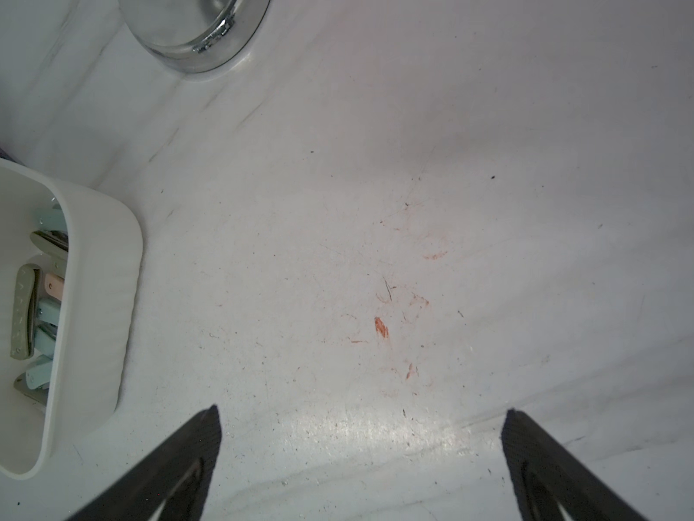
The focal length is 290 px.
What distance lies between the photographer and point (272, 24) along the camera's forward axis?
238 mm

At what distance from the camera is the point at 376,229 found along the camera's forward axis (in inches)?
8.46

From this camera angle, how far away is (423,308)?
205 mm

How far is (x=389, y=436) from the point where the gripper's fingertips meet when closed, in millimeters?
145

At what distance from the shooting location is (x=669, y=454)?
162 mm

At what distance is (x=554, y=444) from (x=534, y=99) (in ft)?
0.613

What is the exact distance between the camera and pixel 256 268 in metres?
0.250

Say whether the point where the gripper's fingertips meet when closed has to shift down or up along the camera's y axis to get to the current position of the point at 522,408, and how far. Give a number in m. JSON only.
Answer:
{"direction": "down", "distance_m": 0.041}

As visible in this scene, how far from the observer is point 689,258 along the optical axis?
15.6cm

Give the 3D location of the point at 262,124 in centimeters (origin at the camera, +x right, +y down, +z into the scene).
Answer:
(-6.9, -10.4, 24.4)

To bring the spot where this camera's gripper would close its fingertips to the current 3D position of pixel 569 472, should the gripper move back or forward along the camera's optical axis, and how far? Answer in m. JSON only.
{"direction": "back", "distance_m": 0.030}

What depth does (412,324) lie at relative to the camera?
0.208m

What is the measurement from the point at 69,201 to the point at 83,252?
0.122 feet

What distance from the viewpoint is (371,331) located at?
0.717 ft

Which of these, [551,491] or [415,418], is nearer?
[551,491]

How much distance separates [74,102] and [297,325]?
0.324 m

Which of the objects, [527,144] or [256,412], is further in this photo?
[256,412]

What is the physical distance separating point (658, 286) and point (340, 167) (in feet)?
0.695

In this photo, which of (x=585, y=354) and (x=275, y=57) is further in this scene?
(x=275, y=57)

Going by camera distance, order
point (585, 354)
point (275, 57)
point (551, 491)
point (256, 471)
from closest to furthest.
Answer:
point (551, 491) → point (585, 354) → point (275, 57) → point (256, 471)

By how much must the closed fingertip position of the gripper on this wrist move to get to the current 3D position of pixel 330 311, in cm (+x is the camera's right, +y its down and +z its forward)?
(-1.8, -1.4, 13.4)

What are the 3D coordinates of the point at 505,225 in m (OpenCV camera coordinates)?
(0.104, -0.021, 0.187)

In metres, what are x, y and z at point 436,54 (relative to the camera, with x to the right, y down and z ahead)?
(0.062, -0.132, 0.198)

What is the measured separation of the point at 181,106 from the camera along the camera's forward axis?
271mm

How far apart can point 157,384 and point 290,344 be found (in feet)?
0.507

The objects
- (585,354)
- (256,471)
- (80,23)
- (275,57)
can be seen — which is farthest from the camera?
(80,23)

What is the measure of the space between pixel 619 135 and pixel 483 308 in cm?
12.4
